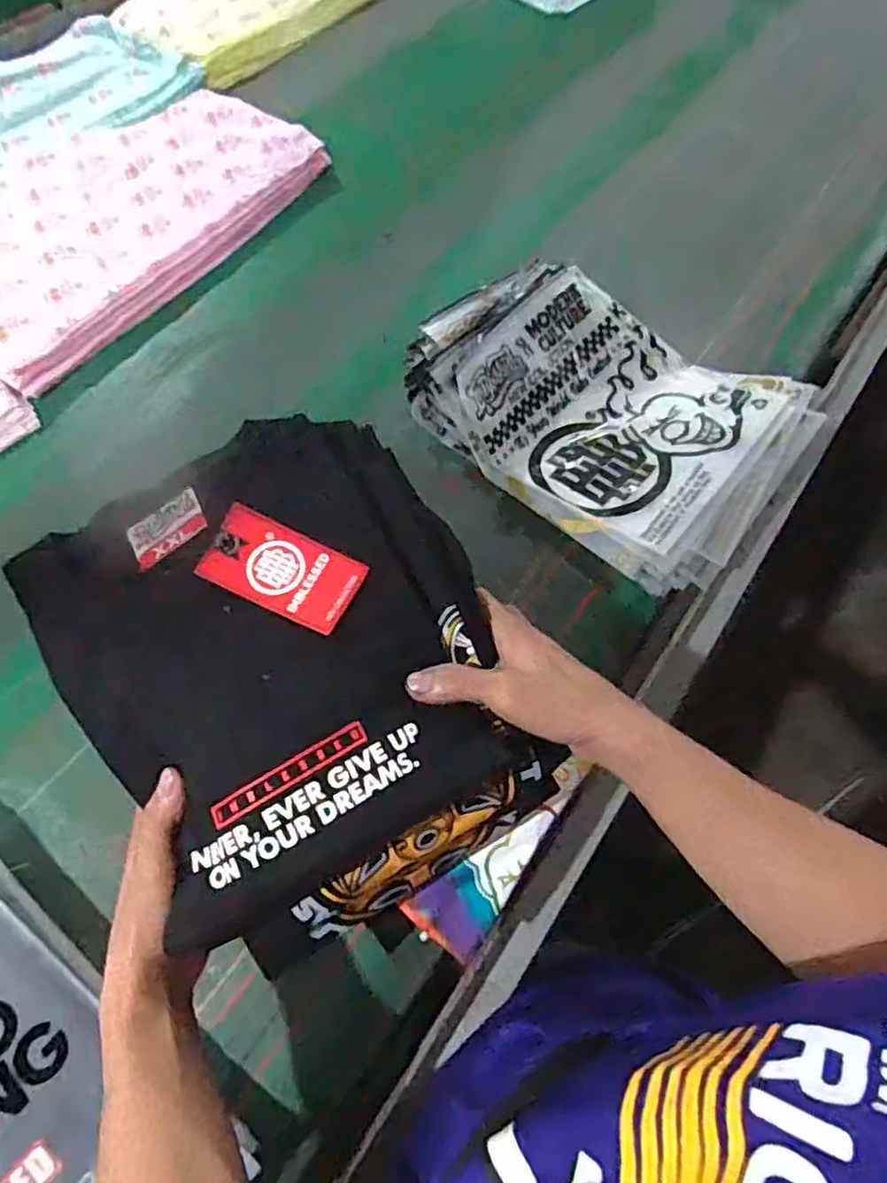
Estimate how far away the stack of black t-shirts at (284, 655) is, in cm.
41.1
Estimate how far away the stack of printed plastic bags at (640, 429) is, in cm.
72.9
